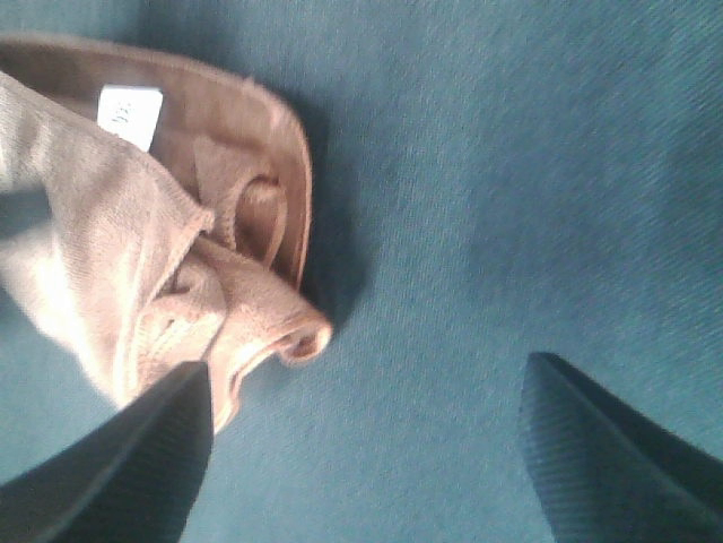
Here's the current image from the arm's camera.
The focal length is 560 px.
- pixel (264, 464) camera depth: 268 mm
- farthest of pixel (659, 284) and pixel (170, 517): pixel (659, 284)
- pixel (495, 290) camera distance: 206 mm
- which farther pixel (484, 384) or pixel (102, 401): pixel (102, 401)
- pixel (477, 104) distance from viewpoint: 199 mm
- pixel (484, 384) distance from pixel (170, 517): 141 mm
